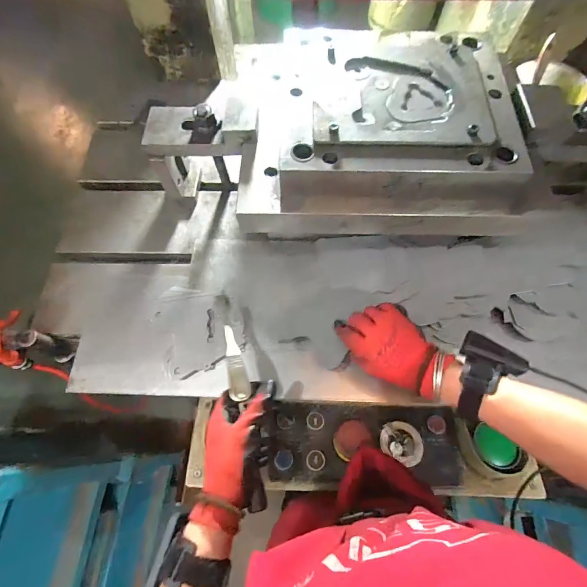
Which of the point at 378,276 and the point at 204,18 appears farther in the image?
the point at 204,18

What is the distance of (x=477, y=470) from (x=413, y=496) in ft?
0.537

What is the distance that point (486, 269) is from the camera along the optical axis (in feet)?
1.737

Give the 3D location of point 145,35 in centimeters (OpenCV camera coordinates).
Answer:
(-29.2, -50.7, 67.0)

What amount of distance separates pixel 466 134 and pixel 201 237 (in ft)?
1.452

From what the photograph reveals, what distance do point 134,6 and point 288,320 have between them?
0.638 meters

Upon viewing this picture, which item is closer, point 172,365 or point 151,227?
point 172,365

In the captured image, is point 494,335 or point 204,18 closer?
point 494,335

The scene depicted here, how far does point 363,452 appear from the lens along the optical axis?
1.484 feet

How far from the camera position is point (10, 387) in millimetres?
1382

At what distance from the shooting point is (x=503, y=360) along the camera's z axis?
0.393 meters

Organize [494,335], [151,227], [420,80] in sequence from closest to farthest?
[420,80] → [494,335] → [151,227]

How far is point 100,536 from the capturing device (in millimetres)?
813

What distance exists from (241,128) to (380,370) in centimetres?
38.4

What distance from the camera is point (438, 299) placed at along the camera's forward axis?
0.525 metres

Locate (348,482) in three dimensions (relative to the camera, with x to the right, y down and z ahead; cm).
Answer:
(6.9, 23.7, 42.7)

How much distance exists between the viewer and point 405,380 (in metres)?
0.401

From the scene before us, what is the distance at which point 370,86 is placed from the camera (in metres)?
0.482

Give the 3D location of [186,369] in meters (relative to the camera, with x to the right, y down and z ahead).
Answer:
(-0.165, 0.116, 0.522)

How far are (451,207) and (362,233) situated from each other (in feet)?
0.405

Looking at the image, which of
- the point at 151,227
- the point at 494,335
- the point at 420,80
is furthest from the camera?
the point at 151,227

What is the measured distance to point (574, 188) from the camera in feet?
1.913

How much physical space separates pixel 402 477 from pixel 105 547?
2.560 ft
